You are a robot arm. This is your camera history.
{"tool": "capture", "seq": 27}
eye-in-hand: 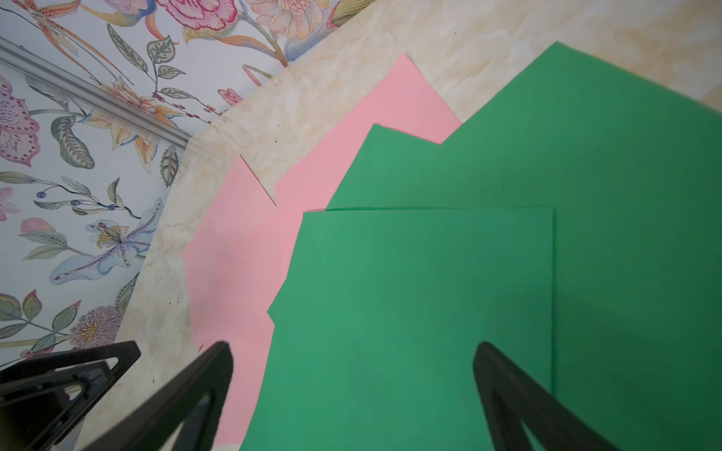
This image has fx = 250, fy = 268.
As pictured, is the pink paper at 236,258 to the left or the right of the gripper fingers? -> left
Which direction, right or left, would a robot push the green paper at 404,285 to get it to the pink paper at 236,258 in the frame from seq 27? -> left
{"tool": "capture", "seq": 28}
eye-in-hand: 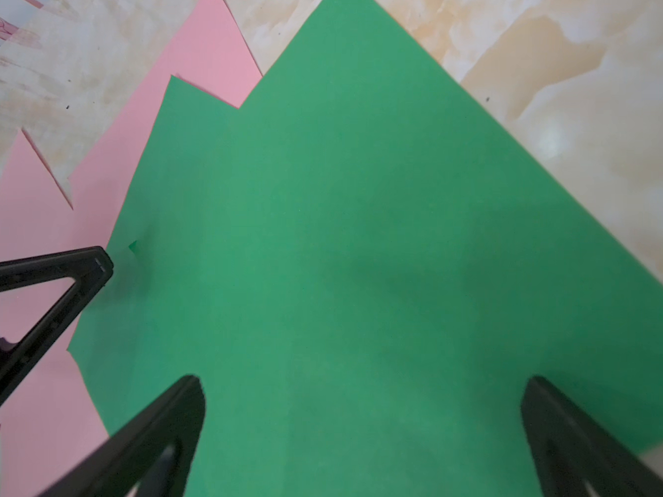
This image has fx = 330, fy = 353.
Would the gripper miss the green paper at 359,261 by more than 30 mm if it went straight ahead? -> Nope.
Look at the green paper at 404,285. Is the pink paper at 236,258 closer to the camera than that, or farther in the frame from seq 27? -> farther
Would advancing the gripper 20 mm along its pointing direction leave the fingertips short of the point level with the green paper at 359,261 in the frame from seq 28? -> Yep.
